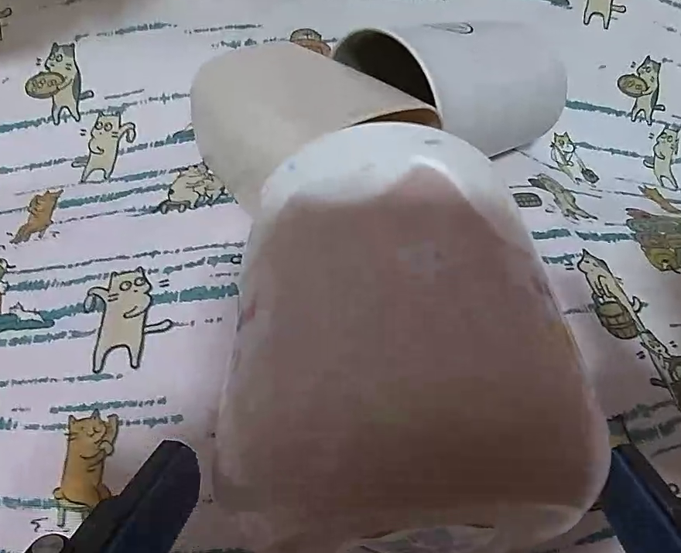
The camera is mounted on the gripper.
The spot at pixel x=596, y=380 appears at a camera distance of 0.16 m.
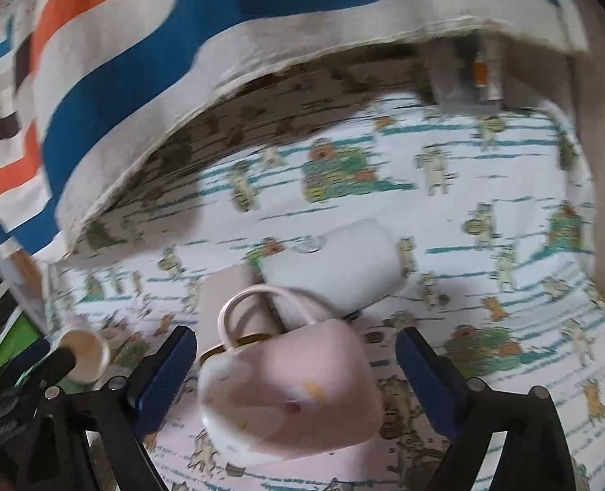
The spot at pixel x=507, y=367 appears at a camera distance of 0.15 m.
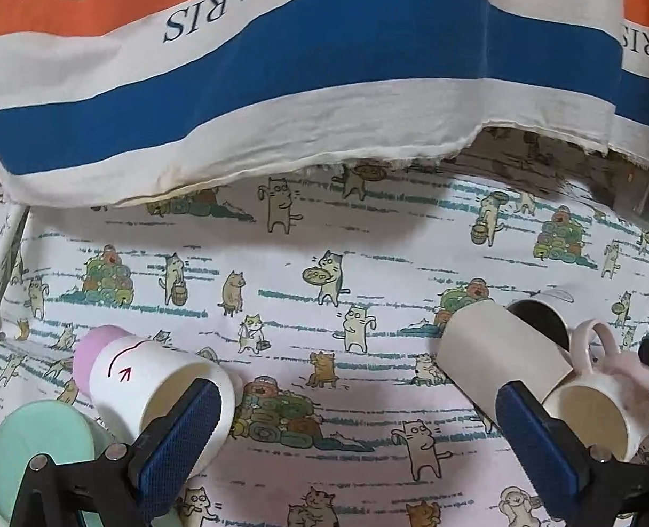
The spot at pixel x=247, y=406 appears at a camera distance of 0.22 m.
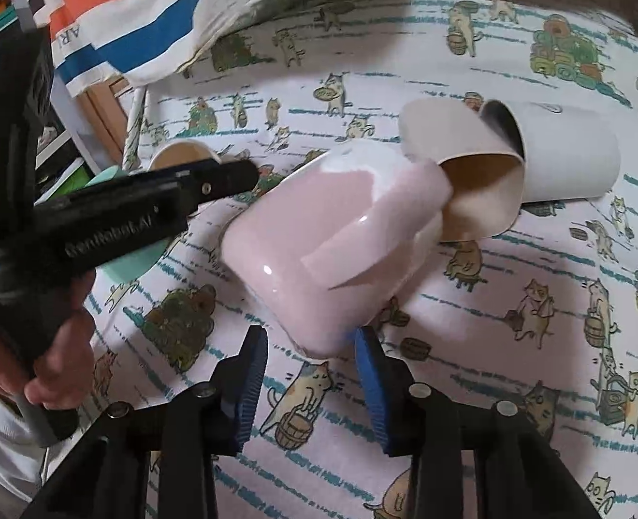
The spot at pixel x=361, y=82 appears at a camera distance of 0.28 m.
